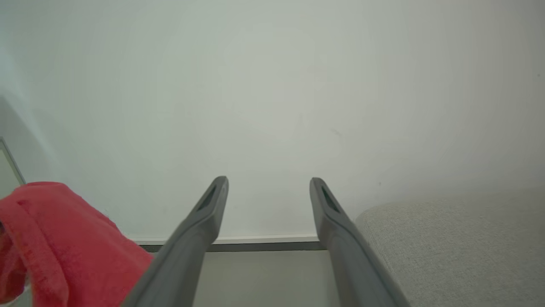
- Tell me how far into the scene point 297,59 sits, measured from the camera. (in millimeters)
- 545 mm.
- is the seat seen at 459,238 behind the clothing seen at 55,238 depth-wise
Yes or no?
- Yes.
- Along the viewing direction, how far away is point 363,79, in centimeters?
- 54.5 cm.
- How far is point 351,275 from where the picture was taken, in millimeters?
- 64 mm.
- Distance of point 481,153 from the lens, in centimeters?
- 58.3 cm.
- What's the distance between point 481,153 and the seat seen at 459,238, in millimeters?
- 469 mm.
